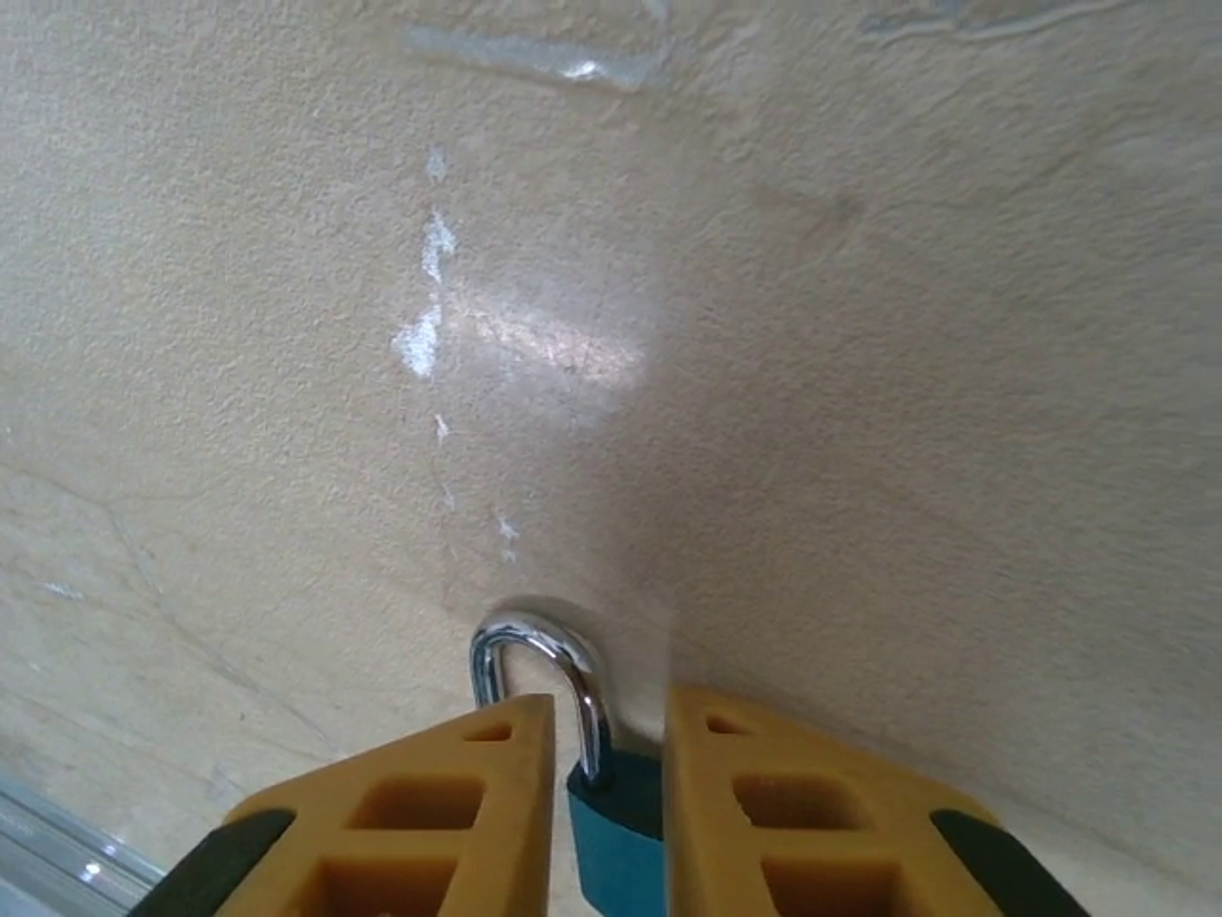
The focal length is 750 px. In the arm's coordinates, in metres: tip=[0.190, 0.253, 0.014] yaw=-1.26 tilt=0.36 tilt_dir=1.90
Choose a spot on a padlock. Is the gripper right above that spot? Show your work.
Padlock: at (619, 841)
Where the gripper would land: (627, 694)
Gap right in the picture ≈ 0.003 m
Gap up in the picture ≈ -0.016 m
Picture right, in the arm's axes = (cos(yaw), sin(yaw)) = (cos(-1.26), sin(-1.26)) = (0.306, -0.952)
Picture up, in the arm's axes = (-sin(yaw), cos(yaw)) = (0.952, 0.306)
Move = gap right · picture right + gap up · picture up = 0.003 · (0.306, -0.952) + (-0.016) · (0.952, 0.306) = (-0.014, -0.008) m
Goal = tip + move = (0.190, 0.253) + (-0.014, -0.008) = (0.176, 0.245) m
Length of the move = √((-0.014)² + (-0.008)²) = 0.016 m
Lined up (within 0.02 m)? 0.016 < 0.02, so yes
